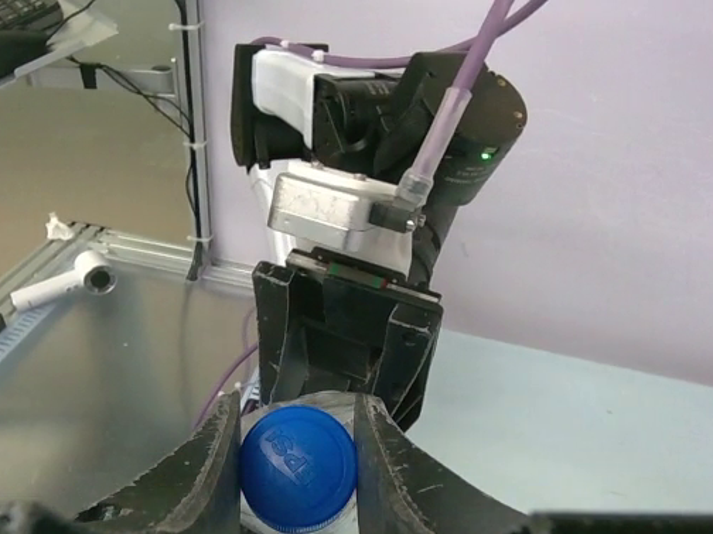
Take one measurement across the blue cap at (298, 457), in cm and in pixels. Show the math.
True span ≈ 3.0 cm
Edges: (298, 406), (298, 533)
Apparent span = 533 − 406 = 127 px
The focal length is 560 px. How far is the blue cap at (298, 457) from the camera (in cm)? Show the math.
Distance from the camera = focal length × true span / apparent span = 560 × 3.0 / 127 = 13.2 cm
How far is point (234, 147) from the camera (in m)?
0.588
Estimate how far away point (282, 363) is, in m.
0.305
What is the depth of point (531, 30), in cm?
64.5
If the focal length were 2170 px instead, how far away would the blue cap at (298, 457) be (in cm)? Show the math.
Distance from the camera = focal length × true span / apparent span = 2170 × 3.0 / 127 = 51.3 cm
